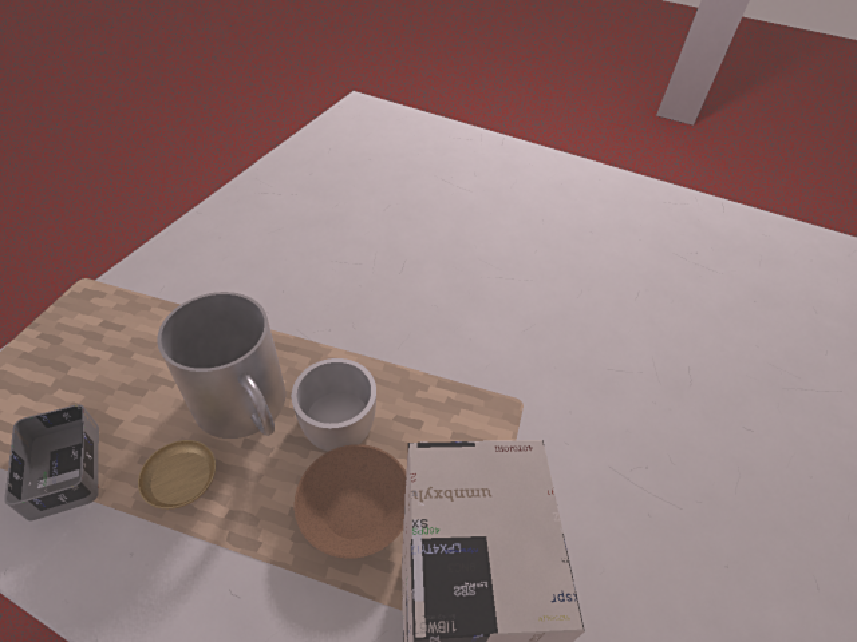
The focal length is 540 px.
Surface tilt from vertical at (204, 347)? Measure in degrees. around 0°
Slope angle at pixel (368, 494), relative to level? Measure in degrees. around 0°
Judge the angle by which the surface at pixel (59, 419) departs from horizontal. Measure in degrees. around 90°
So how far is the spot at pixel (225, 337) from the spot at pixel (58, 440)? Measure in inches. around 7 inches
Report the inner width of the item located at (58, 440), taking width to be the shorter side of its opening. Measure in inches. around 2 inches
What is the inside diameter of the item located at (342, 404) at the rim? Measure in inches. around 3 inches
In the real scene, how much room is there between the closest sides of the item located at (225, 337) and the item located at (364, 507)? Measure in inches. around 2 inches
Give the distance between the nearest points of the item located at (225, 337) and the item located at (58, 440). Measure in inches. around 3 inches
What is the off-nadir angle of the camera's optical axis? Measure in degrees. around 42°
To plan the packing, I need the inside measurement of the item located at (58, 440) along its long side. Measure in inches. around 3 inches
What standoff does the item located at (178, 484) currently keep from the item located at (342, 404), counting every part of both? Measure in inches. around 3 inches
